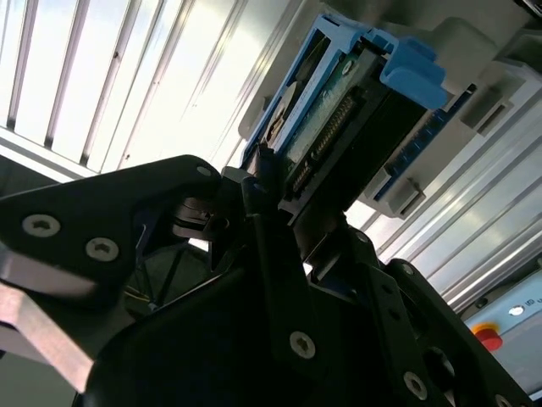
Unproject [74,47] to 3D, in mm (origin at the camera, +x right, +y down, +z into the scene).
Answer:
(-185, -146, 314)

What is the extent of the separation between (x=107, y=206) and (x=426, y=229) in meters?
0.396

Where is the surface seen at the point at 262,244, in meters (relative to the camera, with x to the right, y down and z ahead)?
(-0.002, 0.011, 0.087)

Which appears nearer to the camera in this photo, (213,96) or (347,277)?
(347,277)

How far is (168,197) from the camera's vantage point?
94 millimetres

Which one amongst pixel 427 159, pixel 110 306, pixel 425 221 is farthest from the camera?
pixel 425 221

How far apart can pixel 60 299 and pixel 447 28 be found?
0.648 feet

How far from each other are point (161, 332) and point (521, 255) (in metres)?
0.489

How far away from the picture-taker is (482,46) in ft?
0.546

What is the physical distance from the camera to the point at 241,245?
0.310 feet

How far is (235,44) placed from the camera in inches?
12.06

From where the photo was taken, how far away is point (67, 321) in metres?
0.062

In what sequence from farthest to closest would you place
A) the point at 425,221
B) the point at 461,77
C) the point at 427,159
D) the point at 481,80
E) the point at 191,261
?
the point at 191,261
the point at 425,221
the point at 427,159
the point at 481,80
the point at 461,77

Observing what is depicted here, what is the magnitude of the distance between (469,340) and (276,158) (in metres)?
0.100

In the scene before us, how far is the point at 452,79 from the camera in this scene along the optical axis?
176 mm

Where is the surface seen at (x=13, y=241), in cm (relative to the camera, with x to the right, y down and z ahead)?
(-4.8, 0.7, 6.2)

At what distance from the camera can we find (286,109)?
7.18 inches

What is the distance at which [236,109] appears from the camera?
1.110 feet

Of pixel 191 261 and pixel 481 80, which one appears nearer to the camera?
pixel 481 80

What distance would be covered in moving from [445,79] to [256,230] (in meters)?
0.148

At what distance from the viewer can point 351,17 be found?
0.283 m

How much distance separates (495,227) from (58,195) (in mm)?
453

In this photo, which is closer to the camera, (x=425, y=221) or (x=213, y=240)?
(x=213, y=240)
